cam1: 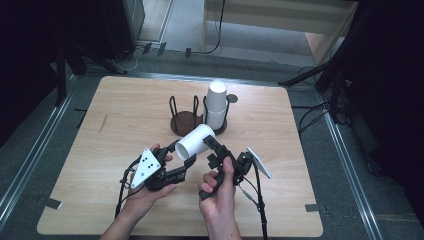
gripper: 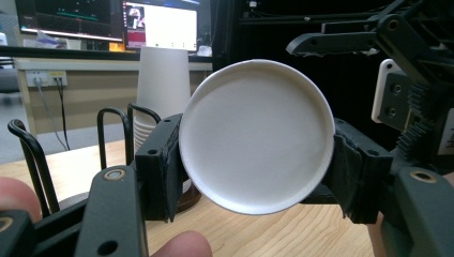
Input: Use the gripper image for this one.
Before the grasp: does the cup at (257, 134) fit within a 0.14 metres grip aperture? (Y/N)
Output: Y
